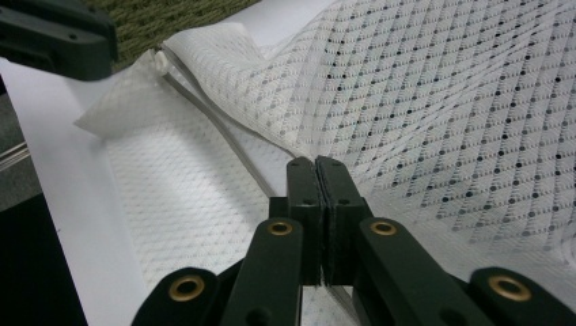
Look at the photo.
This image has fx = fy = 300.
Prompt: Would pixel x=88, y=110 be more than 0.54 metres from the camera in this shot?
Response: No

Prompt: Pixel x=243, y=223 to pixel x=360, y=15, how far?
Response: 0.143 metres

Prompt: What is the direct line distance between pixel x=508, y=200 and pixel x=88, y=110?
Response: 0.278 metres

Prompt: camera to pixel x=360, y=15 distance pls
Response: 0.174 metres

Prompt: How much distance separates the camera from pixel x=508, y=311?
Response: 0.048 metres

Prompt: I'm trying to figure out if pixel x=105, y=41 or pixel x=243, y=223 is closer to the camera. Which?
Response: Pixel x=105, y=41

